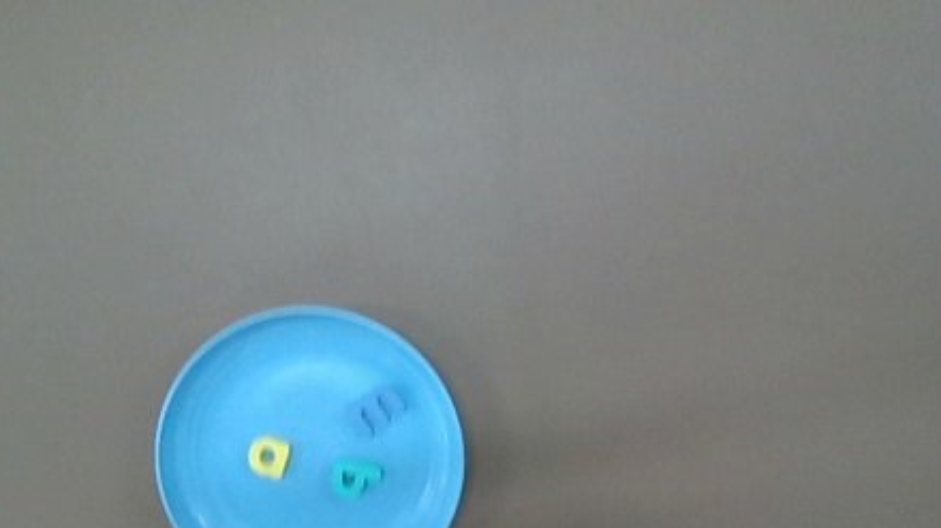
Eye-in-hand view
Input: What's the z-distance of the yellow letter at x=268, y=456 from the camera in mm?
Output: The depth of the yellow letter at x=268, y=456 is 551 millimeters.
